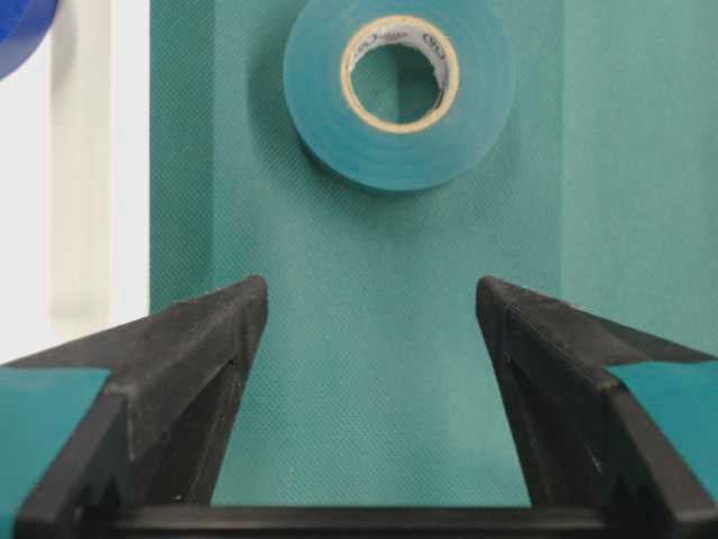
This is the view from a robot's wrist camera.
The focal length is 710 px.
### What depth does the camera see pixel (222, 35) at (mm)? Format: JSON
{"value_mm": 236}

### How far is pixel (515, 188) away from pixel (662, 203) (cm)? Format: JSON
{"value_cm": 5.0}

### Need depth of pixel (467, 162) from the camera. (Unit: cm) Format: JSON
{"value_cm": 22.1}

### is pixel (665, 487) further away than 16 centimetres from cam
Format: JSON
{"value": false}

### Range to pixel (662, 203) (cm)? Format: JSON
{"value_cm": 24.0}

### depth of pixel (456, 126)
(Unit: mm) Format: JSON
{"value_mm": 221}

